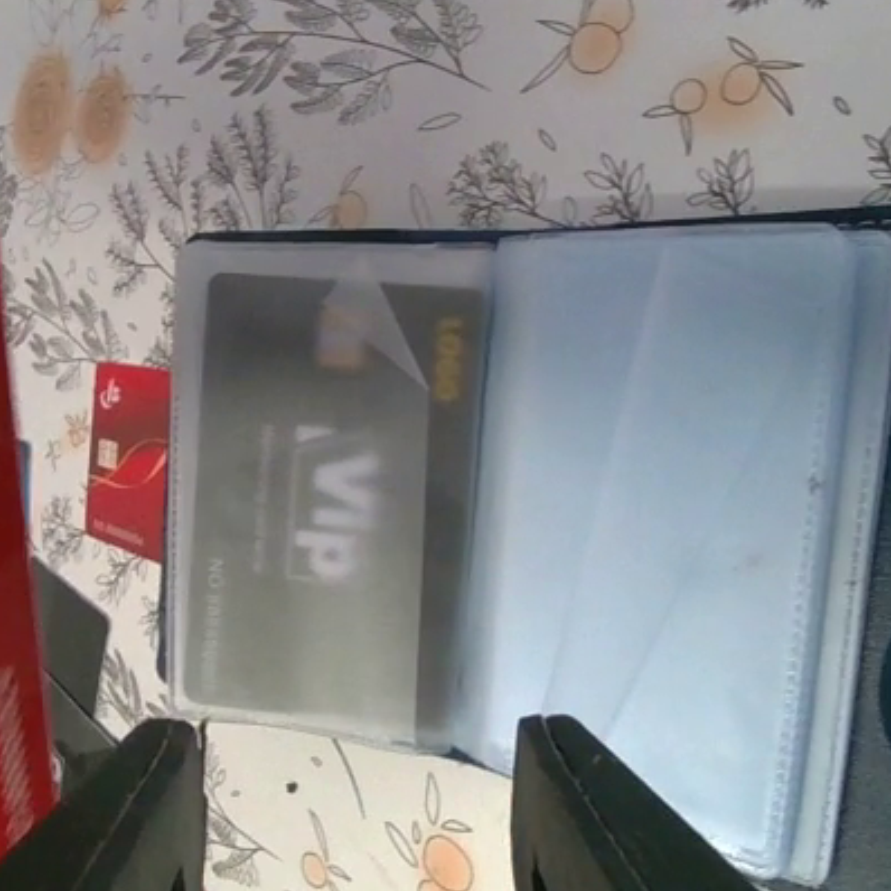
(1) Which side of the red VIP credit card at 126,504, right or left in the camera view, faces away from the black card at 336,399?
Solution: left
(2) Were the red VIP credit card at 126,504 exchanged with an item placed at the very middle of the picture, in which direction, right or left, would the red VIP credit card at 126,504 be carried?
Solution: right
